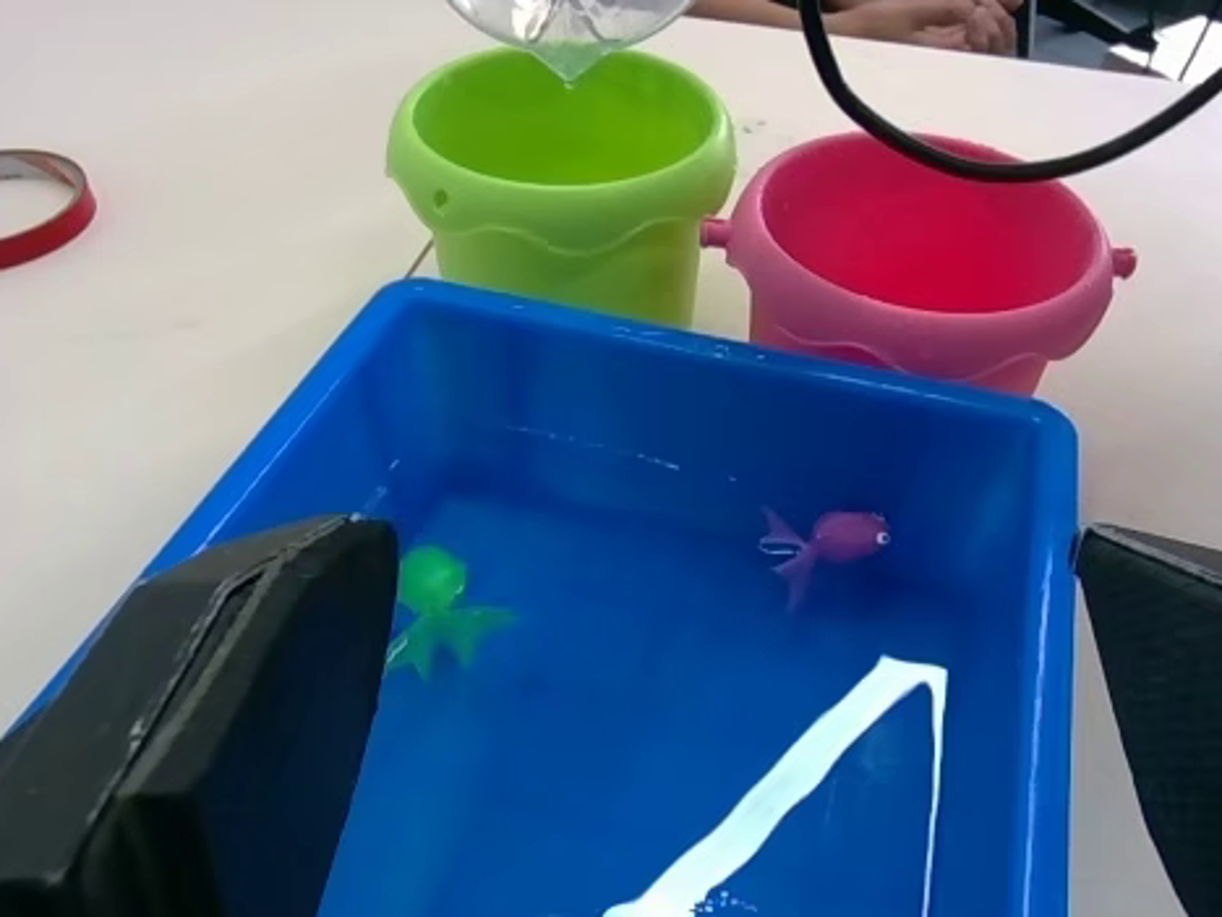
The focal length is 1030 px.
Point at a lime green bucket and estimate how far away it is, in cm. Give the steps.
Location: (562, 192)
Edge pixels: (390, 136), (720, 202)
Size in pixels = √((720 - 390)² + (202 - 136)²) = 337 px
Physical size ≈ 10.8 cm
Depth = focal length × physical size / size in pixels = 1030 × 10.8 / 337 = 33.0 cm
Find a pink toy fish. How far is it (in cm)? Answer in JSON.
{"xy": [847, 536], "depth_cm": 31.7}
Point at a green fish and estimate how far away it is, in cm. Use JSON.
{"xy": [434, 576], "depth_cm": 30.1}
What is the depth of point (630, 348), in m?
0.307
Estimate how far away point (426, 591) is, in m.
0.298
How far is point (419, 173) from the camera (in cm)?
32.3
